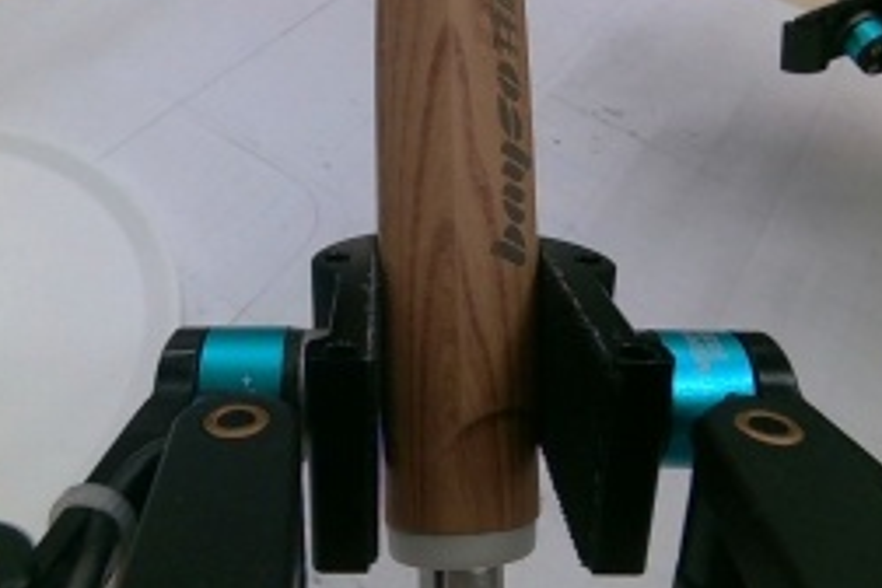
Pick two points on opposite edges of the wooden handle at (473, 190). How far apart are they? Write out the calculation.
Physical size: about 2.0 cm
Opposite edges: (379, 190), (533, 190)
Size in pixels = 533 - 379 = 154 px
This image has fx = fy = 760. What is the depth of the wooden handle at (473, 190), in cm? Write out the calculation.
Depth = focal length * physical size / size in pixels = 760 * 2.0 / 154 = 9.9 cm
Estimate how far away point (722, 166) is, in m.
0.376
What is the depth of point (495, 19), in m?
0.100
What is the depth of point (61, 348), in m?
0.258
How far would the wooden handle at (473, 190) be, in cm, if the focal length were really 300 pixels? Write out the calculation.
Depth = focal length * physical size / size in pixels = 300 * 2.0 / 154 = 3.9 cm
